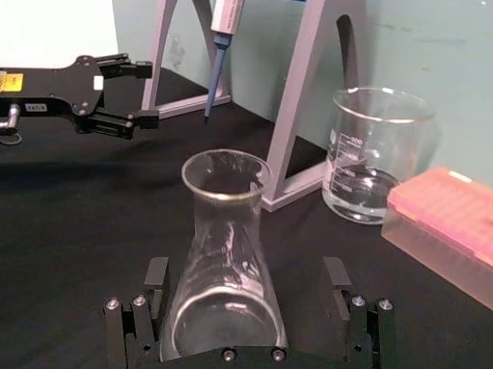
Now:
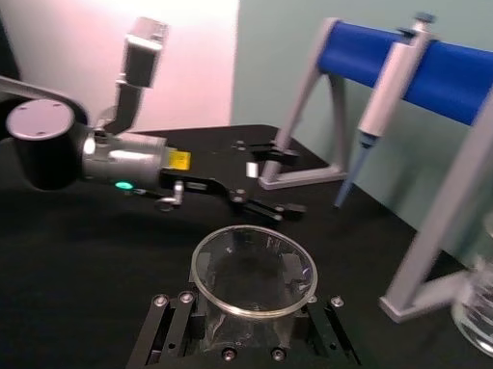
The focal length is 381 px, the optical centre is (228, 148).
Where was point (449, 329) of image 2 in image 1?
[318, 208]
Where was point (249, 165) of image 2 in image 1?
[96, 78]
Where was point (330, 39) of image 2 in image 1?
out of view
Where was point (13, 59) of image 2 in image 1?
out of view
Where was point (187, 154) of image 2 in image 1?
[20, 75]
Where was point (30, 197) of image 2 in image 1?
out of view
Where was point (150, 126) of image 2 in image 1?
hidden
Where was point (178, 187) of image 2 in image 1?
[13, 110]
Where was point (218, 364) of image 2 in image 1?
on the gripper
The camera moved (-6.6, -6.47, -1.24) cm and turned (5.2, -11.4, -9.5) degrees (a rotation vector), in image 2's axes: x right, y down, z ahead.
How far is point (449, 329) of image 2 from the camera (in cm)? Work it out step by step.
Match in image 1: (318, 208)
Lens distortion: small
Corrected for the turn = (318, 208) rotated by (-5.2, 11.4, 9.5) degrees = (390, 272)
Disparity in x = 390 - 449 = -59 px
Pixels from centre = 390 - 228 = 162 px
Depth = (focal length * move right - pixels from centre * move ahead) / disparity = (381 * (-6.6) - 162 * (-1.24)) / (-59) = (-2514.6 - (-200.88)) / (-59) = -2313.72 / (-59) = 39.2 cm
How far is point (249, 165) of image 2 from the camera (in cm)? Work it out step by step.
Match in image 1: (96, 78)
Lens distortion: small
Corrected for the turn = (96, 78) rotated by (-5.2, 11.4, 9.5) degrees = (187, 102)
Disparity in y = 102 - 165 = -63 px
Pixels from centre = 102 - 148 = -46 px
Depth = (focal length * move down - pixels from centre * move ahead) / disparity = (381 * (-6.47) - (-46) * (-1.24)) / (-63) = (-2465.07 - 57.04) / (-63) = -2522.11 / (-63) = 40.0 cm
